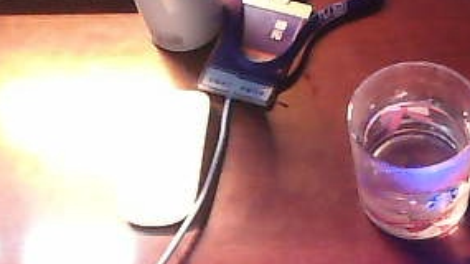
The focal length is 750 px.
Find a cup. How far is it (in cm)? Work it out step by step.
Location: (416, 146)
Endpoints: (406, 61), (435, 237)
Size in the image = sqrt((435 - 406)^2 + (237 - 61)^2) = 178 px
True size ≈ 11.5 cm
Distance from the camera = focal length * true size / size in the image = 750 * 11.5 / 178 = 48.5 cm
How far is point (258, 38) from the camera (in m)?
0.589
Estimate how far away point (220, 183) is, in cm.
52.3
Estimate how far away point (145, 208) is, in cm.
51.0
